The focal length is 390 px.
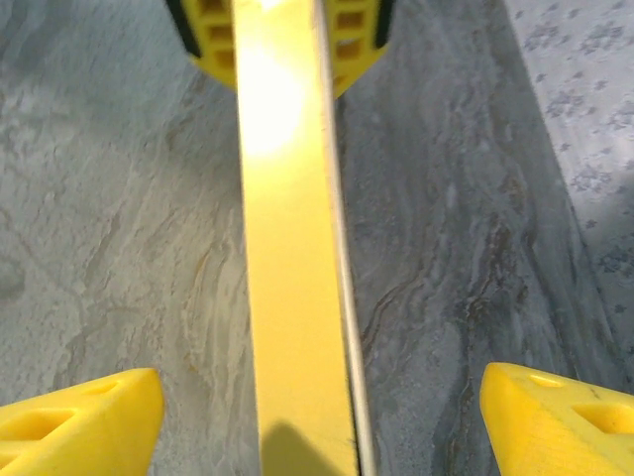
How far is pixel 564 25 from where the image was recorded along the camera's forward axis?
55.3 cm

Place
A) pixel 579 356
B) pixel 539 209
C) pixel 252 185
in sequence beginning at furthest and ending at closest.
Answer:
pixel 539 209, pixel 579 356, pixel 252 185

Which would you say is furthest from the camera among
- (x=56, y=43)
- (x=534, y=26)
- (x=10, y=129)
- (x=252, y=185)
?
(x=534, y=26)

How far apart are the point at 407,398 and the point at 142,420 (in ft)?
0.86

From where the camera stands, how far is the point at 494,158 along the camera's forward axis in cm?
47.6

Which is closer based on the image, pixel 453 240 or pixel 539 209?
pixel 453 240

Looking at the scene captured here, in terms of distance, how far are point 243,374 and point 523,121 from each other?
0.52 metres

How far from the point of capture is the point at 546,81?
575 millimetres

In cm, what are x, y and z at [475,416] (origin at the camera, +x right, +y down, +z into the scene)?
(13.8, 15.6, 33.8)

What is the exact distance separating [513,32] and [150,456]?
2.415 ft

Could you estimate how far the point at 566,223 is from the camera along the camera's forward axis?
0.52m

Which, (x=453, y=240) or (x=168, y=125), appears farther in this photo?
(x=453, y=240)

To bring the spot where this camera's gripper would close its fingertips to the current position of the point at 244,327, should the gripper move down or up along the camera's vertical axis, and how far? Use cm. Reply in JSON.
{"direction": "down", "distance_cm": 2.4}

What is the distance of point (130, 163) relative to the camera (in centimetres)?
24.9

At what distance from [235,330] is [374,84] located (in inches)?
11.26

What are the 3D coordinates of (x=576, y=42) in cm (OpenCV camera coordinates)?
(36.4, -27.7, 54.1)

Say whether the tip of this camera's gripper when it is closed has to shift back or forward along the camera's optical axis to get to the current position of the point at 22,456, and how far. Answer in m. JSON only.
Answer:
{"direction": "back", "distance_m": 0.036}

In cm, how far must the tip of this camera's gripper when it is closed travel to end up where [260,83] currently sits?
8.3

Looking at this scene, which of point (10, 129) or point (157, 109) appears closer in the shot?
point (10, 129)

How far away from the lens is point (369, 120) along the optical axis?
379 mm

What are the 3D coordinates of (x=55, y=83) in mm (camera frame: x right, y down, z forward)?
(-164, -97, 239)

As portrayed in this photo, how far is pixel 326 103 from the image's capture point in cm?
10.8

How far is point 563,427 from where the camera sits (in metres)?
0.06

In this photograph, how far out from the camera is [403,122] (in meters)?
0.41

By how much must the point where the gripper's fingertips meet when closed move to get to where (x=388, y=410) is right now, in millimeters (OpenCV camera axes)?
(53, 96, 202)

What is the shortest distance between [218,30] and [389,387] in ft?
0.88

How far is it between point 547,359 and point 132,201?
0.43 meters
